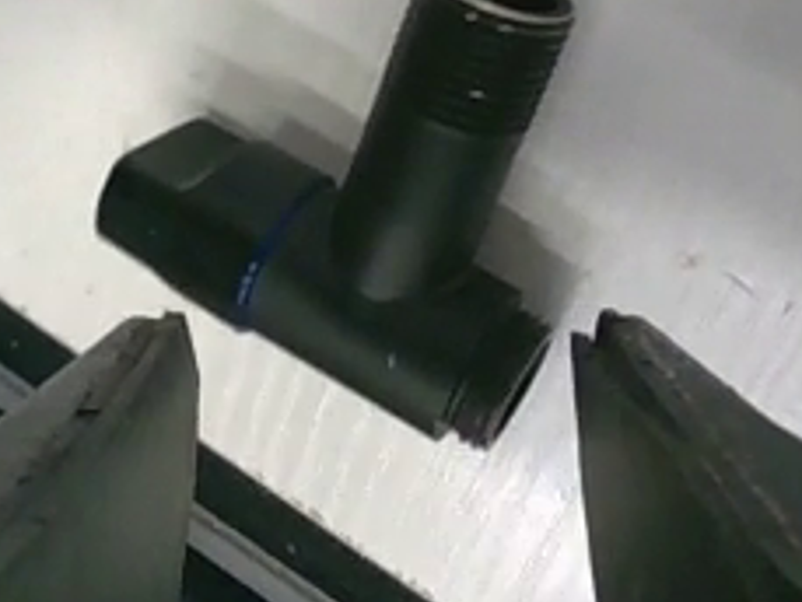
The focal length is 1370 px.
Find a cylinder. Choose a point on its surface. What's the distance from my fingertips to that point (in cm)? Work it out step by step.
Where the fingertips would meet: at (383, 343), depth ≈ 14.9 cm
Cylinder: at (488, 22), depth ≈ 16.3 cm
Forward = object depth - fingertip depth = 16.3 - 14.9 = 1.4 cm
Right of the fingertips ≈ 1.2 cm
Down from the fingertips ≈ -3.6 cm
Total distance = √(forward² + right² + down²) = √(1.4² + 1.2² + (-3.6)²) = 4.0 cm
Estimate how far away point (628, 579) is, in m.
0.118
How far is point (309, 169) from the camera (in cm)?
19.5
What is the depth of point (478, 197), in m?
0.175
